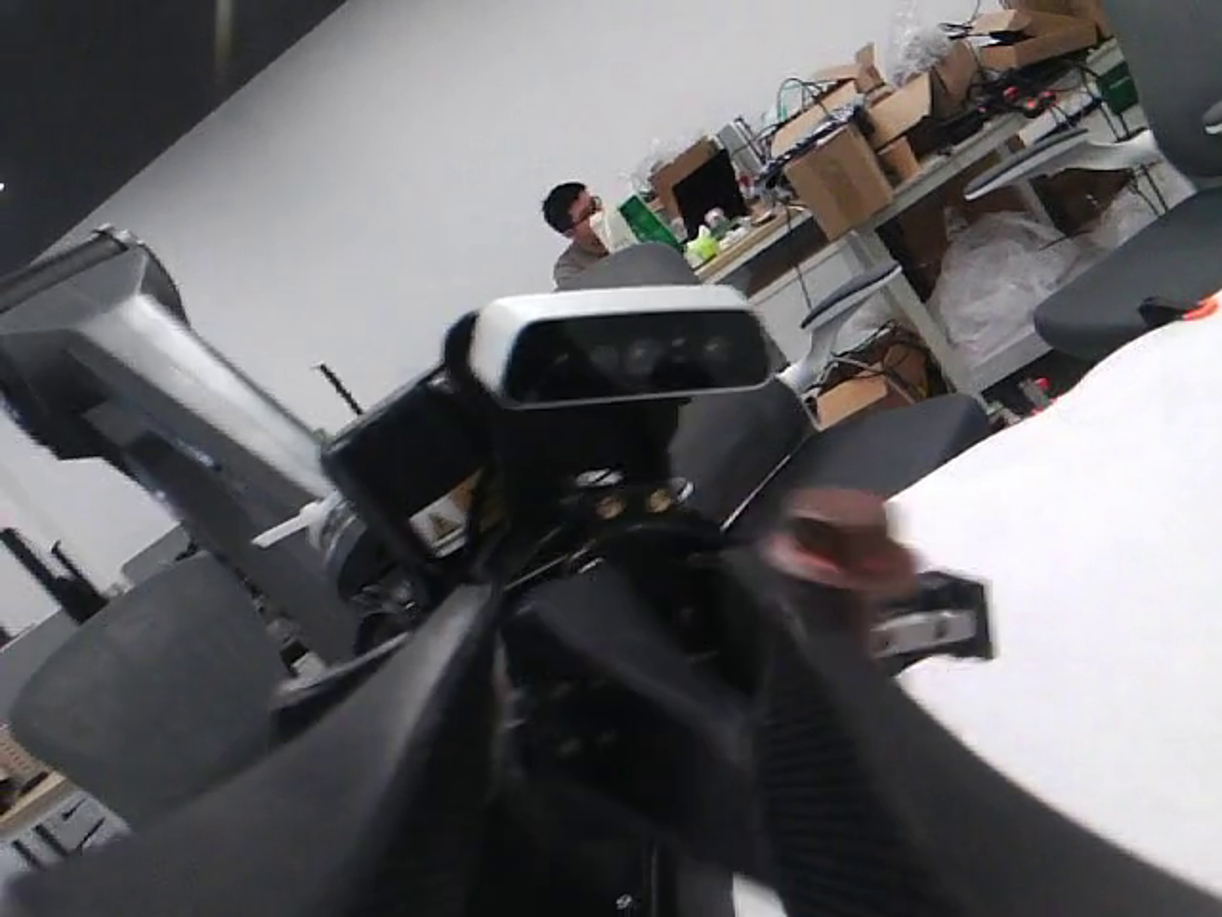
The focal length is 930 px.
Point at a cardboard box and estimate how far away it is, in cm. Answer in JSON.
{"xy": [837, 180], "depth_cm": 232.5}
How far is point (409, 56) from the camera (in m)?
3.620
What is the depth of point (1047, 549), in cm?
53.1
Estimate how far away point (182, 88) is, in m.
3.682
